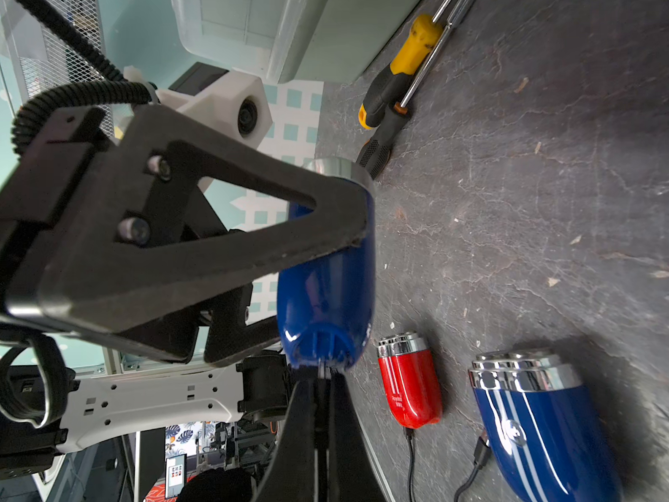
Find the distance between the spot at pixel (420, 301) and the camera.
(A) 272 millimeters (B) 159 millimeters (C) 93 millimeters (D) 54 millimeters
(A)
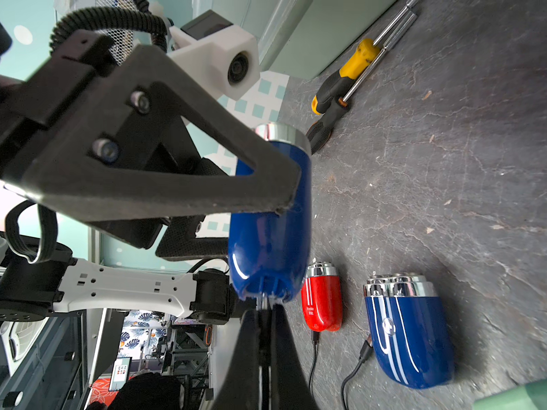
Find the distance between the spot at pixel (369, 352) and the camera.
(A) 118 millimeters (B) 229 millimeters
(B)
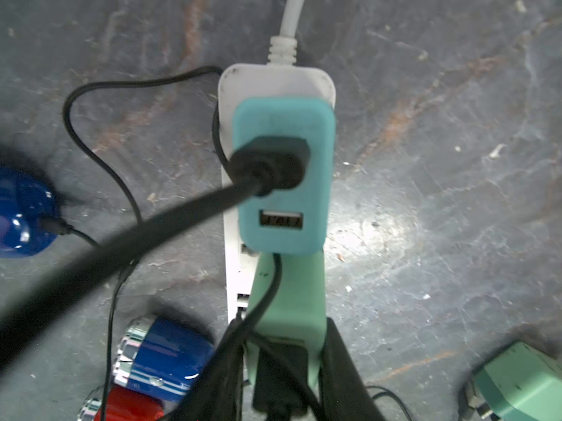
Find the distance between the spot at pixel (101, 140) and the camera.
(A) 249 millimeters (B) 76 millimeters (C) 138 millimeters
(C)
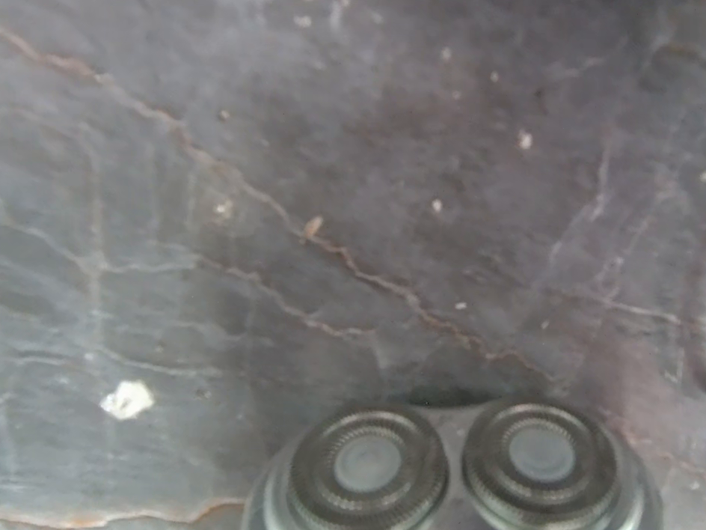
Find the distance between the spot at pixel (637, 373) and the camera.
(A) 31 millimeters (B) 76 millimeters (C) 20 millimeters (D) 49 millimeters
(B)
